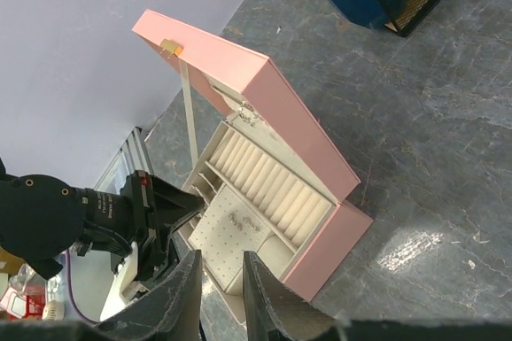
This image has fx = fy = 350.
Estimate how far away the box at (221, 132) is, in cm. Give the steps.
Real span: about 35.3 cm
Edges: (144, 14), (321, 286)
Apparent span = sqrt((321 - 144)^2 + (286 - 14)^2) = 325 px
Depth = focal length * real span / apparent span = 350 * 35.3 / 325 = 38.0 cm
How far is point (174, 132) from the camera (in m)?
0.732
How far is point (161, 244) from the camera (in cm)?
32.7
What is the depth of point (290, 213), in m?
0.385
